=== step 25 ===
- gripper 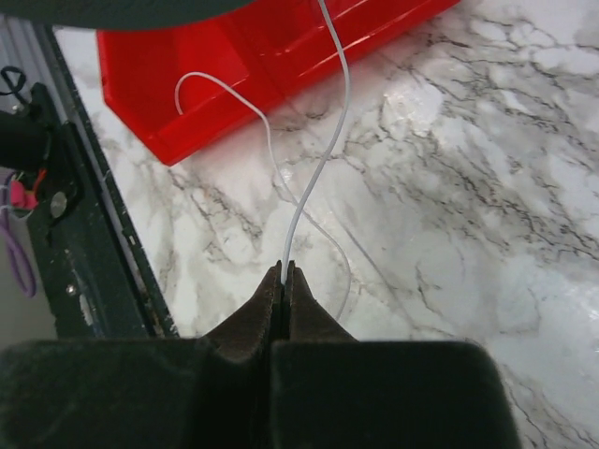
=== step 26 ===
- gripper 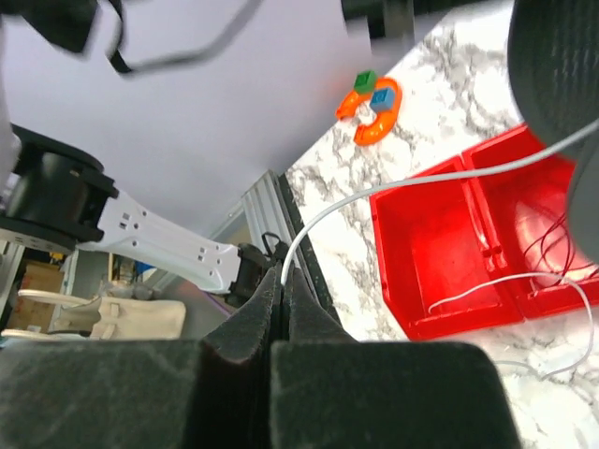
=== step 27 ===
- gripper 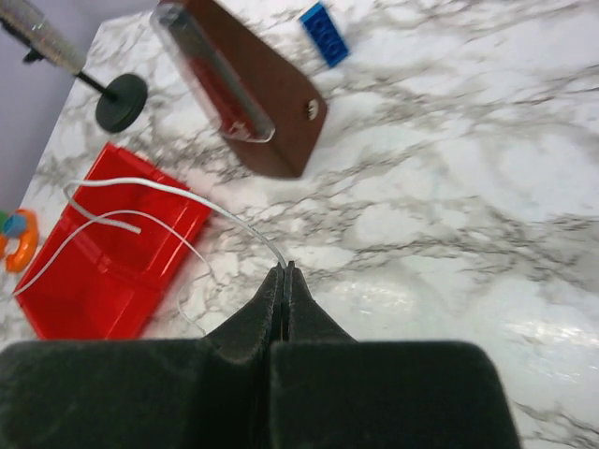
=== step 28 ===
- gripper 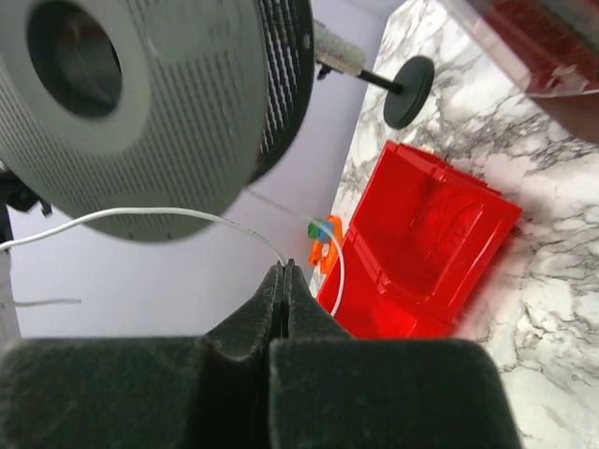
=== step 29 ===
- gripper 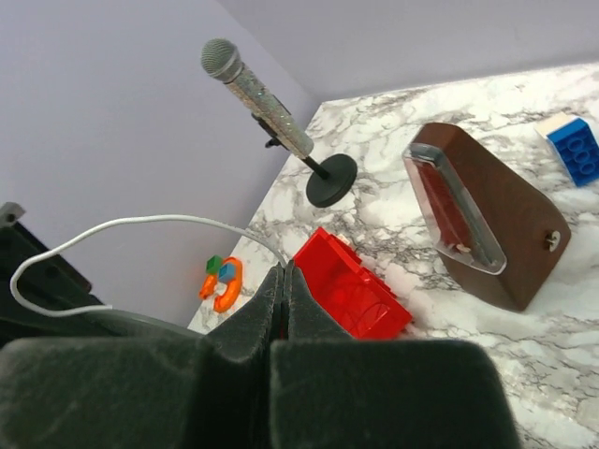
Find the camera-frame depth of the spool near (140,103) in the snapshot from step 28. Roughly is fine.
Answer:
17 cm
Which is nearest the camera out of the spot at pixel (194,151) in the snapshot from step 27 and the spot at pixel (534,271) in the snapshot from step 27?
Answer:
the spot at pixel (534,271) in the snapshot from step 27
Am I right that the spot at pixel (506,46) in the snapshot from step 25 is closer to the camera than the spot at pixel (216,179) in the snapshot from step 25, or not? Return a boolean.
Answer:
true
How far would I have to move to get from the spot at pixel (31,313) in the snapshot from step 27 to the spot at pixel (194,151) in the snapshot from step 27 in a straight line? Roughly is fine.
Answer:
29 cm
